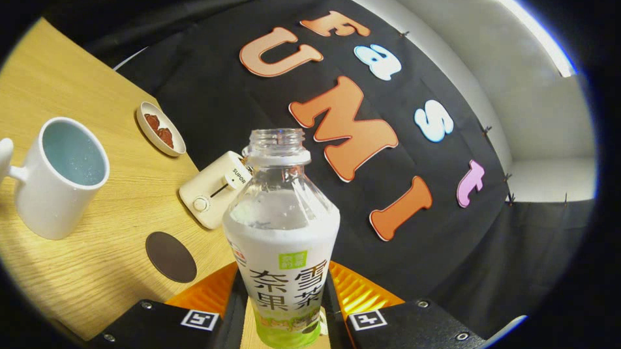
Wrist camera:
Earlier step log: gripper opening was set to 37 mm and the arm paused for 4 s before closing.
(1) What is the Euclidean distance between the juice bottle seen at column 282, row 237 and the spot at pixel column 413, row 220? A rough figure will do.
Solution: Approximately 81 centimeters.
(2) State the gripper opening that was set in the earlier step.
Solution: 37 mm
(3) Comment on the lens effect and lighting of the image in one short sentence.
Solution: The scene is well lit, with wide-angle fisheye distortion and dark corners.
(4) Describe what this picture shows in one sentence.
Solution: A gripper with orange fingers holds an open plastic bottle over a wooden table with a white mug, a cream toaster, a small dish and a dark round coaster, in front of a black backdrop with colourful letters.
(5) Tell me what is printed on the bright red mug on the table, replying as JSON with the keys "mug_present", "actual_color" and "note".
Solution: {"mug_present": true, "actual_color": "white", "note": "The mug is white, not bright red, and no print is visible on it."}
